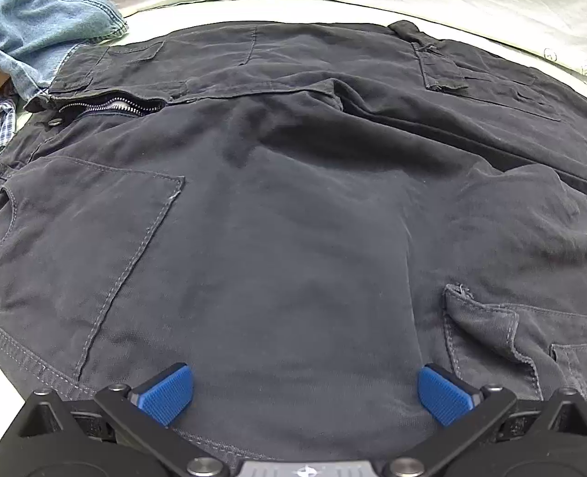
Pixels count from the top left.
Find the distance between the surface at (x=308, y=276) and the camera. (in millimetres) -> 164 mm from the camera.
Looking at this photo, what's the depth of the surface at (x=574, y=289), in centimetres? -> Roughly 16.6 cm from the viewpoint.
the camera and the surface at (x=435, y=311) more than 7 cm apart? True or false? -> true
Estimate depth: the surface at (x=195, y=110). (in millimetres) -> It's roughly 214 mm from the lens.
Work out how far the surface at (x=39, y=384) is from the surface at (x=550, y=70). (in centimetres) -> Roughly 74.2 cm.
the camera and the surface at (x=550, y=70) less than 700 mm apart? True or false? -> true
